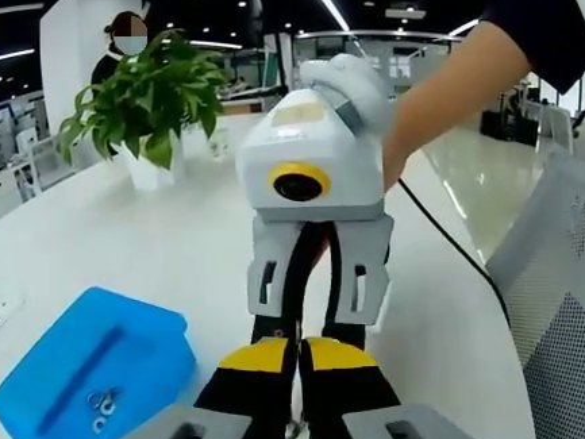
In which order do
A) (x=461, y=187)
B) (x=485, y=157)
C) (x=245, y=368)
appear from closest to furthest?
(x=245, y=368), (x=461, y=187), (x=485, y=157)

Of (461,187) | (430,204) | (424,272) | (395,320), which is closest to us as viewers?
(395,320)

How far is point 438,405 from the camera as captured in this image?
152mm

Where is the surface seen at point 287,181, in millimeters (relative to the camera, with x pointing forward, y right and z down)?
(128, -2, -17)

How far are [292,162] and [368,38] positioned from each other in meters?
6.061

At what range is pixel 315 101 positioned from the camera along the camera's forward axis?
12.7 cm

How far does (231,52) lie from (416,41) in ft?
12.324

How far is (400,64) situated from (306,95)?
607.4 centimetres

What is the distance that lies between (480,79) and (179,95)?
49.2 cm

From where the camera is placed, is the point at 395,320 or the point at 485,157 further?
the point at 485,157

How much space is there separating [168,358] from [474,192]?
307.3 cm

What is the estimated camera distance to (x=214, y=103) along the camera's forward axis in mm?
546

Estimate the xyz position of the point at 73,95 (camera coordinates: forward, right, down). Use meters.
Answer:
(2.137, -2.321, -1.285)

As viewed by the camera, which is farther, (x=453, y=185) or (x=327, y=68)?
(x=453, y=185)

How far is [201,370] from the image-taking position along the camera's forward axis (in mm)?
201

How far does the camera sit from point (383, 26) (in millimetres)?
4672

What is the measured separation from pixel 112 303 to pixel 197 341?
0.085 meters

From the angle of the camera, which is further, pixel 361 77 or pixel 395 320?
pixel 395 320

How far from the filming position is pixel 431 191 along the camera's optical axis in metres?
0.469

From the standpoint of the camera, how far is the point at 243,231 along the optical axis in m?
0.400

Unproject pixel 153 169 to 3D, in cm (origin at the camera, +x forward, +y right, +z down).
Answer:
(56.4, -30.4, -10.7)

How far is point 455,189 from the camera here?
2.592 m

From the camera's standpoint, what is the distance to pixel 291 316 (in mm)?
155
